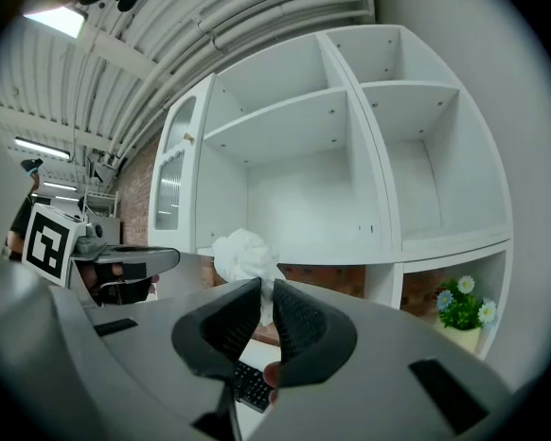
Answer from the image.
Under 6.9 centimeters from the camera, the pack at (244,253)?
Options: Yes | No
No
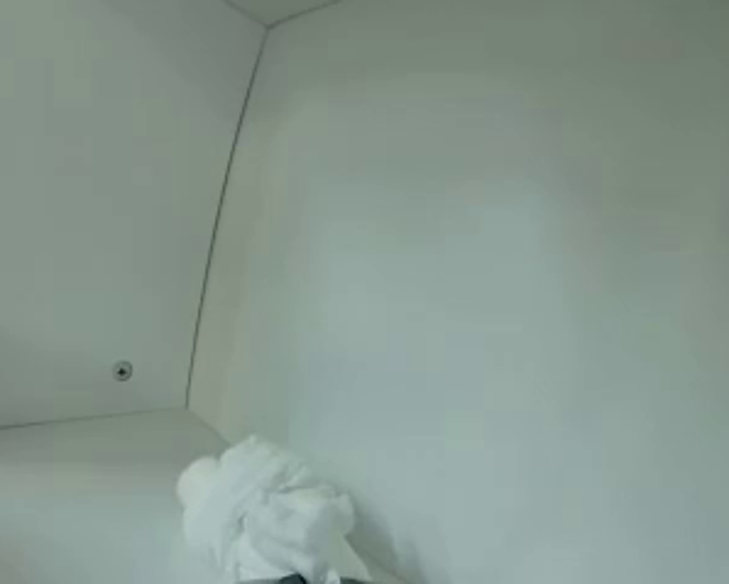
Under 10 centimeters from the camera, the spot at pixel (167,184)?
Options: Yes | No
No
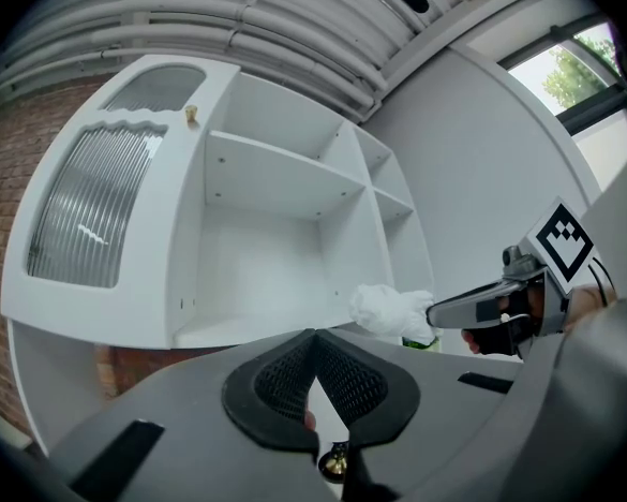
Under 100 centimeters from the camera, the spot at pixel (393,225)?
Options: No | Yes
Yes
